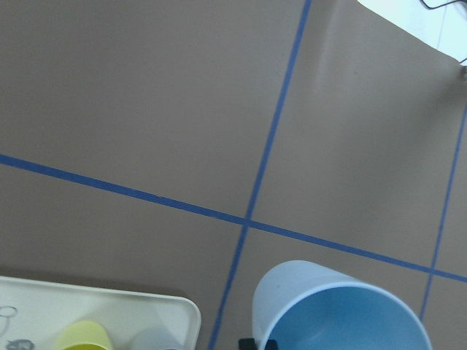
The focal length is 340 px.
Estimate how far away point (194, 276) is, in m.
0.453
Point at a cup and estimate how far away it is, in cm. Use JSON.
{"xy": [83, 335], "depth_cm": 38.1}
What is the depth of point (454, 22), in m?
0.765
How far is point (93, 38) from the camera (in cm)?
41.2
